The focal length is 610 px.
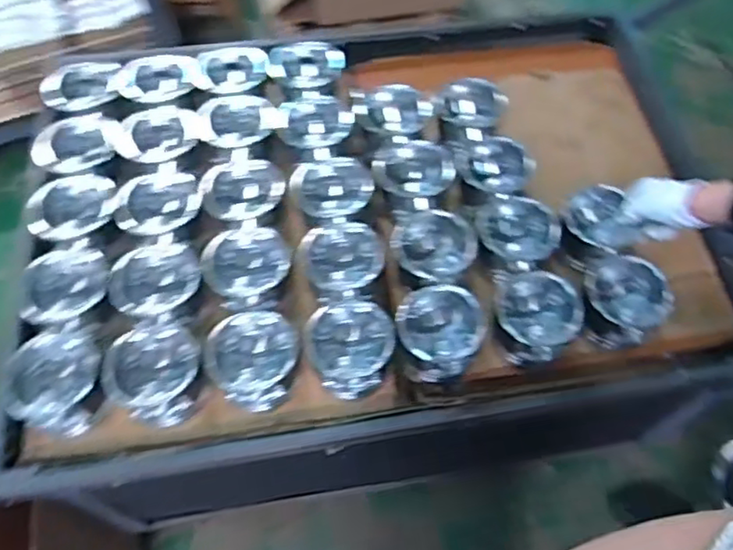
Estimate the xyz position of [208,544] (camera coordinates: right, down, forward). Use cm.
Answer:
(-33.6, 57.4, 132.1)

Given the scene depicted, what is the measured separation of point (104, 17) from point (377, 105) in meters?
1.033

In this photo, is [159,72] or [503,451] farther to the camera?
[503,451]

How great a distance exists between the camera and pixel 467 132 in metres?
1.037

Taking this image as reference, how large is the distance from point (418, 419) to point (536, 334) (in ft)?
0.655

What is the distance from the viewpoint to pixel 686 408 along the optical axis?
1335 millimetres

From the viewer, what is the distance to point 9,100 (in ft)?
5.751

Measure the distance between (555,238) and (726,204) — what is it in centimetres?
22.6

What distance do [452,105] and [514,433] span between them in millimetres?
793

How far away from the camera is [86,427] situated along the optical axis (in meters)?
0.846

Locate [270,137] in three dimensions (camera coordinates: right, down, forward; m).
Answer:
(-0.154, -0.222, 0.997)

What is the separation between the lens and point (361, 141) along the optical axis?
1.030m

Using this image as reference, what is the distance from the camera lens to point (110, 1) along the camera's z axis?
1.676 meters

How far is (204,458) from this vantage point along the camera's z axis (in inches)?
32.64

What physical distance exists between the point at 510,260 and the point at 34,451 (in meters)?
0.700

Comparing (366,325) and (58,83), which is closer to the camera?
(366,325)

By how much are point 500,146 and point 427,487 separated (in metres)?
0.859

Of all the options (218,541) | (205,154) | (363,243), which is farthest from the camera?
(218,541)

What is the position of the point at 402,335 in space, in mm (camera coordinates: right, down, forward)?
(48, 80, 810)

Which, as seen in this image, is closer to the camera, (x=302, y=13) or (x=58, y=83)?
(x=58, y=83)

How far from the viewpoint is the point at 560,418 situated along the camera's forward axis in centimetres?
141.4

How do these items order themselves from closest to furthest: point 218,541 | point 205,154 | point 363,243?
point 363,243 → point 205,154 → point 218,541

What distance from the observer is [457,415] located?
844 mm
